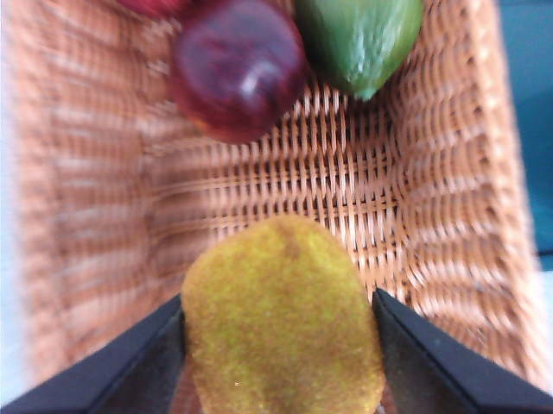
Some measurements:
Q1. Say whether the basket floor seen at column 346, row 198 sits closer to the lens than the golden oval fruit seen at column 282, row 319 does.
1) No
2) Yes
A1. 1

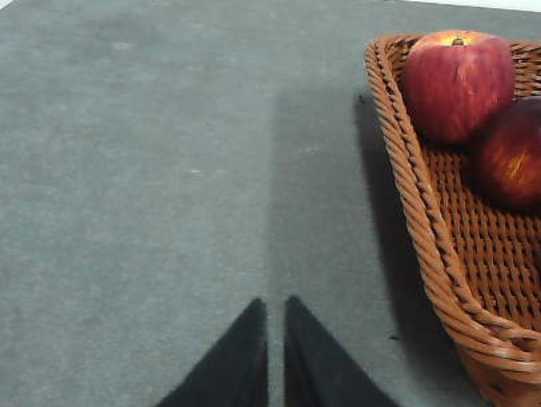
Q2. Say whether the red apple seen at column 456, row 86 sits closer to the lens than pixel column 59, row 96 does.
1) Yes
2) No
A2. 1

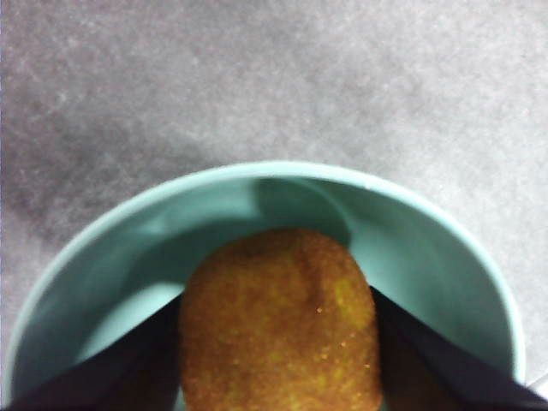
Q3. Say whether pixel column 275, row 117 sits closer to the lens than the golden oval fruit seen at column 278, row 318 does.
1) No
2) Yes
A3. 1

